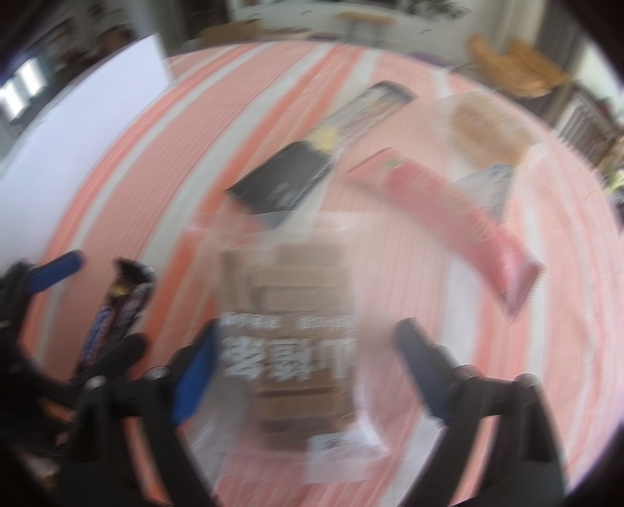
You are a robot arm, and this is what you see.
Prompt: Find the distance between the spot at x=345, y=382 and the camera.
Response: In camera coordinates, the spot at x=345, y=382 has a depth of 8.9 centimeters.

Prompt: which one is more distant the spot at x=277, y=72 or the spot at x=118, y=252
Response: Comparing how far the spot at x=277, y=72 and the spot at x=118, y=252 are from the camera, the farther is the spot at x=277, y=72.

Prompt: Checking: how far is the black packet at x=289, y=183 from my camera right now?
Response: Looking through the camera, the black packet at x=289, y=183 is about 13.7 centimeters away.

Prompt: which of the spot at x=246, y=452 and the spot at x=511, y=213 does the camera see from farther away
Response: Of the spot at x=246, y=452 and the spot at x=511, y=213, the one with the larger depth is the spot at x=511, y=213.

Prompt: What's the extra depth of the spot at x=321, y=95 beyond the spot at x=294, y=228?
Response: From the viewpoint, the spot at x=321, y=95 is farther than the spot at x=294, y=228 by approximately 6.2 centimeters.

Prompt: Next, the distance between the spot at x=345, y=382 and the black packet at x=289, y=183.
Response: Measured point to point, the spot at x=345, y=382 and the black packet at x=289, y=183 are 11.0 centimeters apart.

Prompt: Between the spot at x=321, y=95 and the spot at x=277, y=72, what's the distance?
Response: The 3D distance between the spot at x=321, y=95 and the spot at x=277, y=72 comes to 9.1 centimeters.

